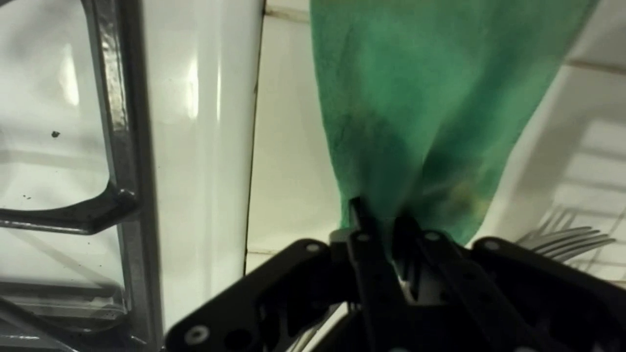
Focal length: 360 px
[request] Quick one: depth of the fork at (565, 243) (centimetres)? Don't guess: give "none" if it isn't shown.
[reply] 18.7
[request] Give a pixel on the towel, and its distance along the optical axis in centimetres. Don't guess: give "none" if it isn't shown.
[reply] (435, 102), 14.0 centimeters
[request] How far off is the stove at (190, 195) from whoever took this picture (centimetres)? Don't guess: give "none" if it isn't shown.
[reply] 16.7
